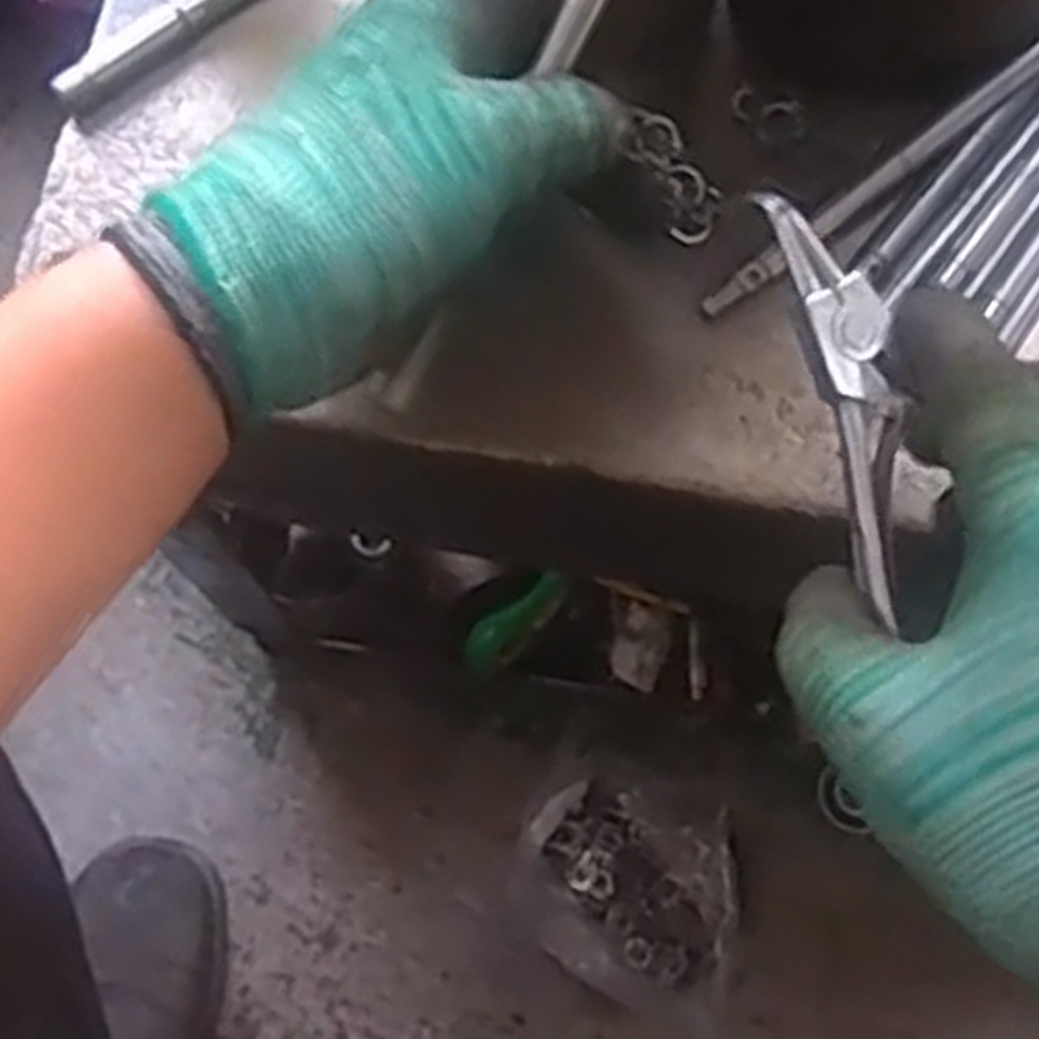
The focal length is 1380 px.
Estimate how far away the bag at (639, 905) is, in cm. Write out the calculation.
Edges: (627, 781), (629, 1006)
Actual size ≈ 12.6 cm
Apparent size = √((629 - 627)² + (1006 - 781)²) = 225 px
Depth = focal length × actual size / apparent size = 1380 × 12.6 / 225 = 77.3 cm
